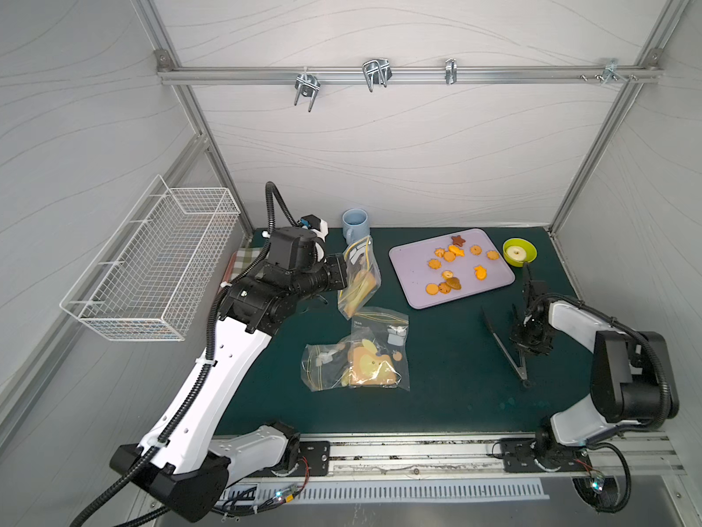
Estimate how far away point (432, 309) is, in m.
0.993
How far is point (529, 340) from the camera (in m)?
0.798
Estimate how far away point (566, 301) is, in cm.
65.2
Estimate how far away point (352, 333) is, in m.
0.893
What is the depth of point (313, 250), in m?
0.525
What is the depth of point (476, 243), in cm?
119.9
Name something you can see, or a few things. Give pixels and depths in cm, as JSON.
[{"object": "clear zip bag with duck", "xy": [359, 360], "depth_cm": 86.1}]
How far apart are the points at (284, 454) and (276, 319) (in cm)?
37.0
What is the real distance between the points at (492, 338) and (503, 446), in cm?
28.3
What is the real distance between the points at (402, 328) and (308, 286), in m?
0.482
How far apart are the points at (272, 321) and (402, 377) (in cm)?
49.4
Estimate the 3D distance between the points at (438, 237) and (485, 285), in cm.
23.6
